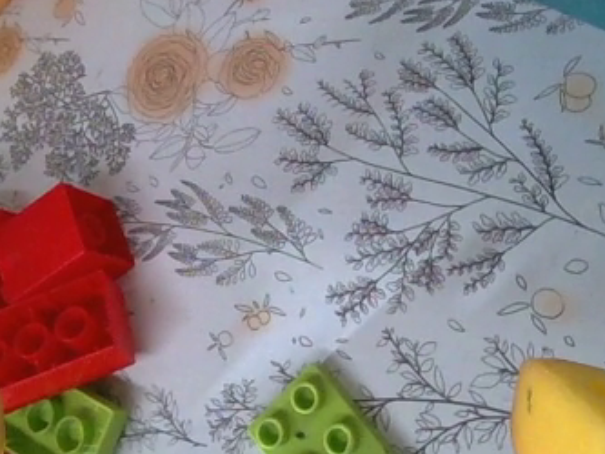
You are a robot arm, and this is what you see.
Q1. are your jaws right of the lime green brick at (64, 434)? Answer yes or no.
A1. yes

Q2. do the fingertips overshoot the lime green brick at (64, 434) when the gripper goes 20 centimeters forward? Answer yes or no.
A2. yes

